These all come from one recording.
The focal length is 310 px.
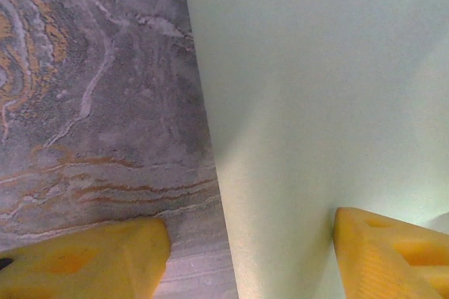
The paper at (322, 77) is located 2.0 in from the end effector's fingertips.
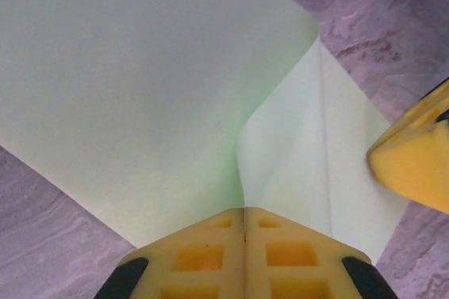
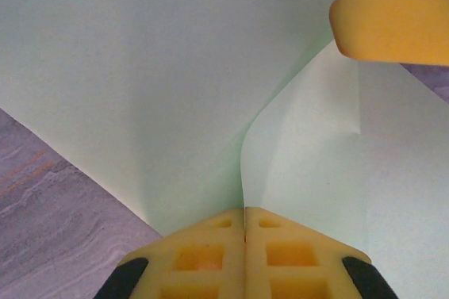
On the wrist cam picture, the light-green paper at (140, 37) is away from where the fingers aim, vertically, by 2.0 in up.
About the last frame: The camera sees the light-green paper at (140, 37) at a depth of 3.5 in.
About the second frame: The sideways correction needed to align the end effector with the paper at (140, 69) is 1.3 in left.
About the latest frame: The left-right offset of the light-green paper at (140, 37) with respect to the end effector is 1.2 in left.
